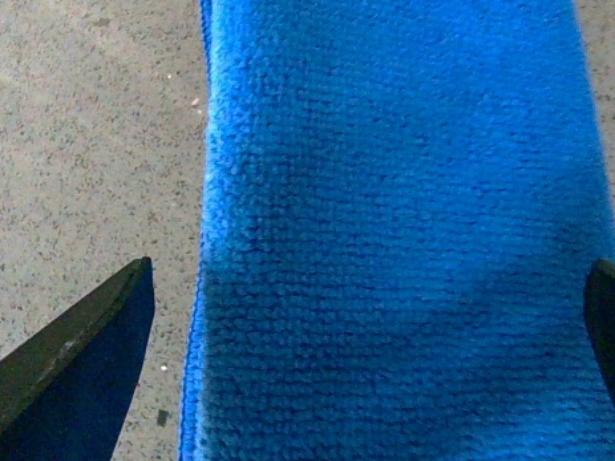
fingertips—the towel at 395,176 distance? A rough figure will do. roughly 1 in
